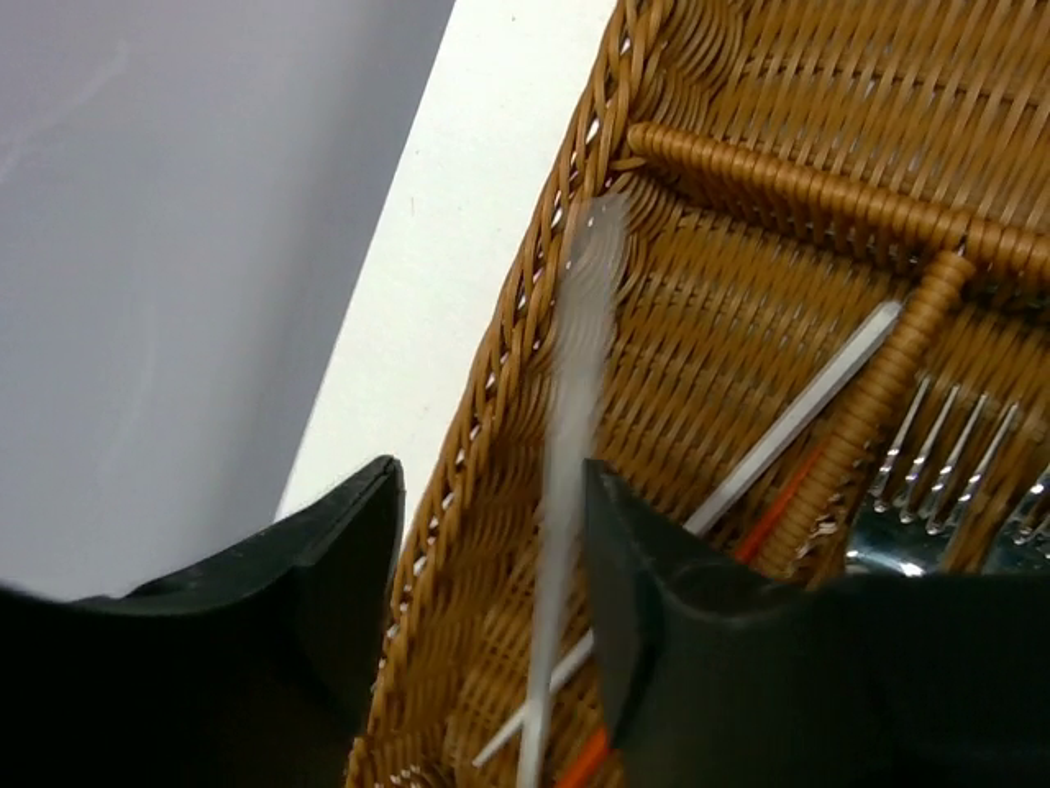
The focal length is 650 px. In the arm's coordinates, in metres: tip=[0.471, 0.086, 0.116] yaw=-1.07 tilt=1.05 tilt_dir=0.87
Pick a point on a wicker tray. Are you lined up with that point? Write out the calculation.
Wicker tray: at (781, 192)
Where the gripper would land, going straight down: (643, 459)
Offset right in the picture ≈ 0.057 m
Offset up in the picture ≈ 0.068 m
Picture right, in the arm's axes = (cos(yaw), sin(yaw)) = (cos(-1.07), sin(-1.07)) = (0.480, -0.877)
Picture up, in the arm's axes = (-sin(yaw), cos(yaw)) = (0.877, 0.480)
Move = offset right · picture right + offset up · picture up = 0.057 · (0.480, -0.877) + 0.068 · (0.877, 0.480) = (0.087, -0.017) m
Target = tip + move = (0.471, 0.086) + (0.087, -0.017) = (0.558, 0.069) m
Length of the move = √(0.087² + (-0.017)²) = 0.089 m
Lined up (within 0.02 m)? 0.089 ≥ 0.02, so no
